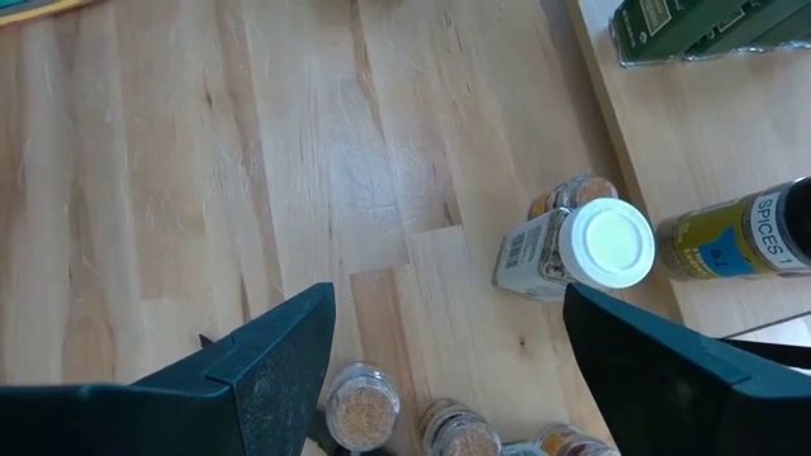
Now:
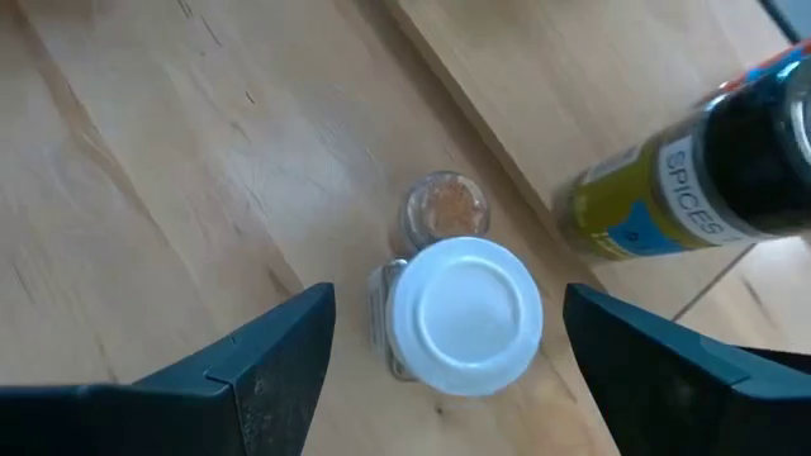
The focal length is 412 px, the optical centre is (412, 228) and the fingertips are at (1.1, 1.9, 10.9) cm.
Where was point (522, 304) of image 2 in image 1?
[644, 244]
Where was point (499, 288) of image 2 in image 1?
[633, 231]
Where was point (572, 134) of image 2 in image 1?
[688, 189]
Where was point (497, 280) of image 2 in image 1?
[632, 226]
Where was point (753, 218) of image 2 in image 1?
[806, 251]
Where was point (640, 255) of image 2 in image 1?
[718, 273]
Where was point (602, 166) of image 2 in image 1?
[707, 207]
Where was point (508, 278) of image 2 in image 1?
[639, 229]
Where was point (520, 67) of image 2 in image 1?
[665, 133]
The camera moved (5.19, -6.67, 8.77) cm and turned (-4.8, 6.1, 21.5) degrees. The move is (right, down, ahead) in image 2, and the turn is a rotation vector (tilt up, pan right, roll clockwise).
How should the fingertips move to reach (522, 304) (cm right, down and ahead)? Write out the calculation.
Same point in image 1: (644, 244)
Lens distortion: small
Corrected for the turn = (644, 244) rotated by (4.8, -6.1, -21.5) degrees = (576, 136)
Disparity in y = 136 - 304 = -168 px
Pixels from centre = 136 - 228 = -92 px
Depth = (focal length · move down - pixels from centre · move ahead) / disparity = (412 · (-6.67) - (-92) · 8.77) / (-168) = (-2748.04 - (-806.84)) / (-168) = -1941.2 / (-168) = 11.6 cm
Right of the camera = (x - centre x) · depth / focal length = (522 - 412) · 11.6 / 412 = 3.1 cm
Down from the camera = (y - centre y) · depth / focal length = (304 - 228) · 11.6 / 412 = 2.1 cm
From the fingertips = (right, down, depth) - fingertips = (3.1, 2.1, 11.6) - (1.1, 1.9, 10.9) = (2.0, 0.2, 0.7) cm
Between the fingers? maybe
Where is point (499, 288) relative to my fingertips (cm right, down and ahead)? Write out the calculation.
Same point in image 1: (633, 231)
Lens distortion: small
Corrected for the turn = (633, 231) rotated by (4.8, -6.1, -21.5) degrees = (563, 127)
Disparity in y = 127 - 288 = -161 px
Pixels from centre = 127 - 228 = -101 px
Depth = (focal length · move down - pixels from centre · move ahead) / disparity = (412 · (-6.67) - (-101) · 8.77) / (-161) = (-2748.04 - (-885.77)) / (-161) = -1862.27 / (-161) = 11.6 cm
Right of the camera = (x - centre x) · depth / focal length = (499 - 412) · 11.6 / 412 = 2.4 cm
Down from the camera = (y - centre y) · depth / focal length = (288 - 228) · 11.6 / 412 = 1.7 cm
From the fingertips = (right, down, depth) - fingertips = (2.4, 1.7, 11.6) - (1.1, 1.9, 10.9) = (1.3, -0.2, 0.7) cm
Between the fingers? maybe
